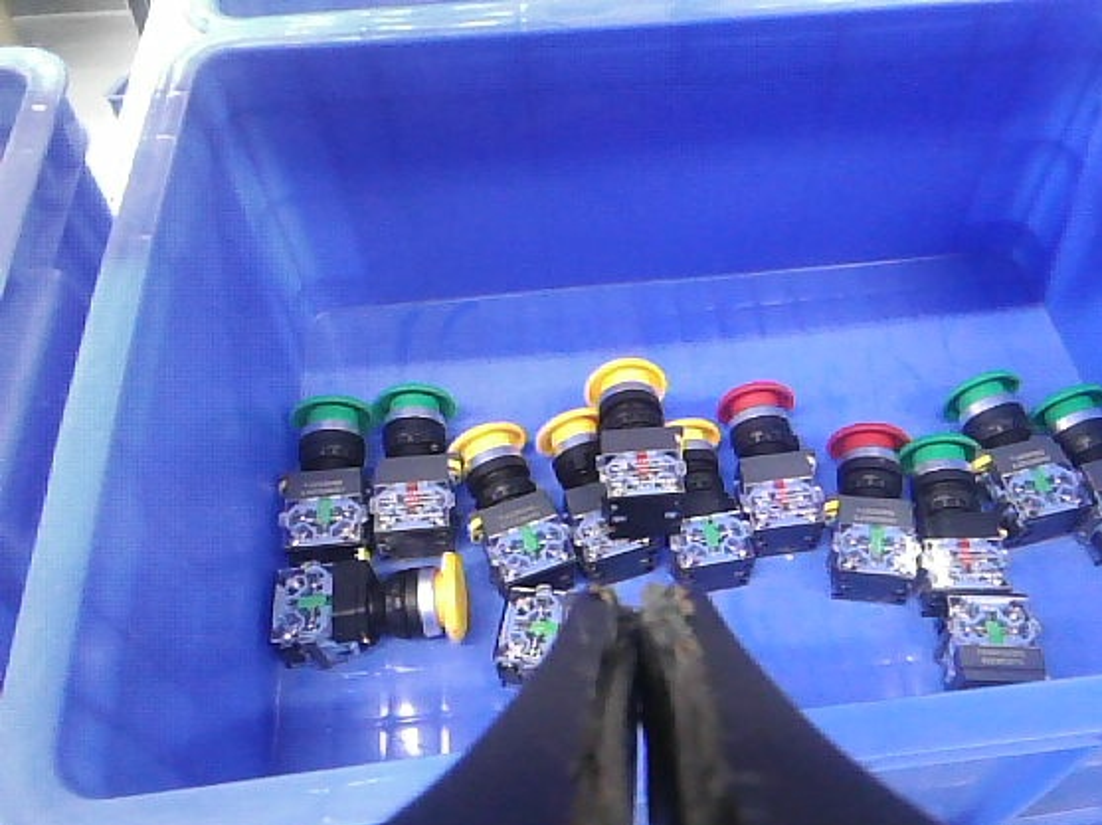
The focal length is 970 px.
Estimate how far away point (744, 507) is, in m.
0.429
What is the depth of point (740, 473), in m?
0.439
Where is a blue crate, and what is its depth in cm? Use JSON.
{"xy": [873, 202], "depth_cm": 51.0}
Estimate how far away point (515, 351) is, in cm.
51.0
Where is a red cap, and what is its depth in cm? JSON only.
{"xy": [855, 436], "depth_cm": 44.9}
